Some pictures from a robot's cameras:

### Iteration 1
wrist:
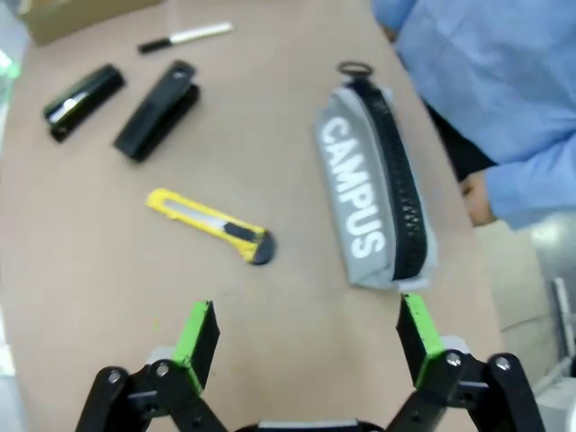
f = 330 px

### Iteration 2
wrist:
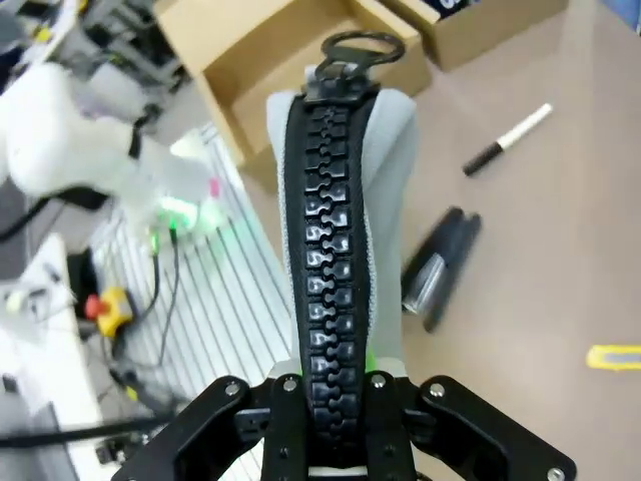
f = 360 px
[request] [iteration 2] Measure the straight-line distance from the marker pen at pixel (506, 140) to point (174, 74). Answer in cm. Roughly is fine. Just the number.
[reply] 208
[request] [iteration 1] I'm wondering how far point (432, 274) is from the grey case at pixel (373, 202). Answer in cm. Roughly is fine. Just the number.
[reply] 12
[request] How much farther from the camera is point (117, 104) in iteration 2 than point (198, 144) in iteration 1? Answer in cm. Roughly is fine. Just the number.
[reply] 145
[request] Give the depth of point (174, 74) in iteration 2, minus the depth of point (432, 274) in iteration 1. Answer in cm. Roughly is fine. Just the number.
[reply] 154
